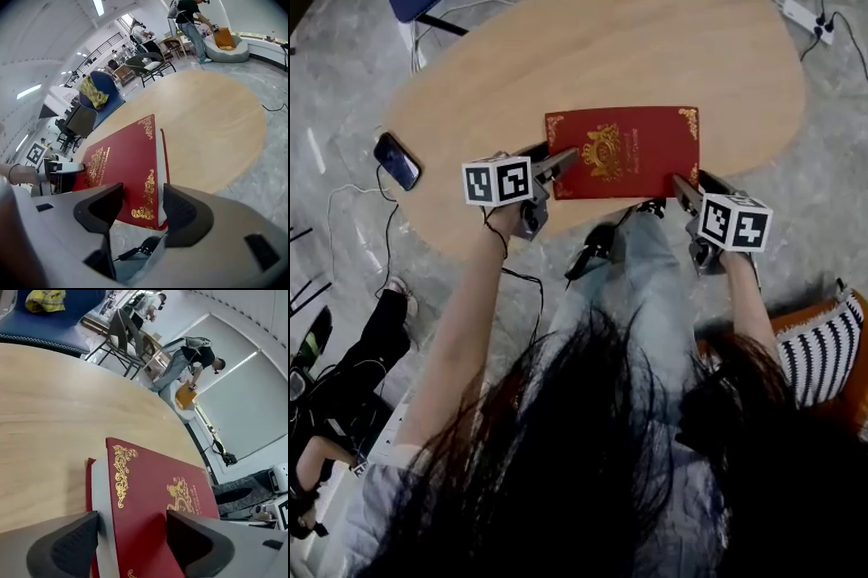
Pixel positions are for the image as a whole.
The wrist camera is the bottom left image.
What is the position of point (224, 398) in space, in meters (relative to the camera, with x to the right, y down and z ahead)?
(1.758, -0.808, 2.360)

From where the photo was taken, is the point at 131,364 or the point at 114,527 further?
the point at 131,364

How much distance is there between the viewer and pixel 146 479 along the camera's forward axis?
0.369ft

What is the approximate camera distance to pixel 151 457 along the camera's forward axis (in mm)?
140

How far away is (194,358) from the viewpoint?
1737mm

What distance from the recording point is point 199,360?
1.727m

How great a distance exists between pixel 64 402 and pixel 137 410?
0.605 feet

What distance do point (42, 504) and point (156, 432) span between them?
28.5cm

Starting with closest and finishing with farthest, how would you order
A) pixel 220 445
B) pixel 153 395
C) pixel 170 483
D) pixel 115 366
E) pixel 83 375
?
pixel 170 483 → pixel 83 375 → pixel 153 395 → pixel 115 366 → pixel 220 445

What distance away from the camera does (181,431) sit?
498mm

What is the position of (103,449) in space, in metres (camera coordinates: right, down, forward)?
(-0.058, 0.022, 0.162)

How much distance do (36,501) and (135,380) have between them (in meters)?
2.137

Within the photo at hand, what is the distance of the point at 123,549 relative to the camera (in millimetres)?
55

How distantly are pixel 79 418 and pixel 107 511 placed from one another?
140 millimetres

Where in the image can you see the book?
[149,510]

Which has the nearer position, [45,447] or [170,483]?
[45,447]

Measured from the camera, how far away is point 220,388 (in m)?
2.418

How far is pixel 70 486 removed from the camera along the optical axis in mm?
100
